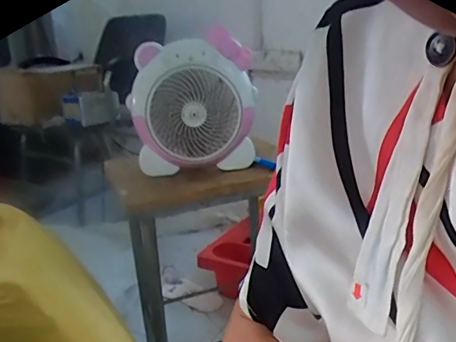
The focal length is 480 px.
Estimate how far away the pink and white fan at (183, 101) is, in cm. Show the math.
Edge pixels: (221, 27), (222, 170)
True size ≈ 30.7 cm
Apparent size = √((222 - 221)² + (170 - 27)²) = 143 px
Distance = focal length · true size / apparent size = 480 · 30.7 / 143 = 103.0 cm
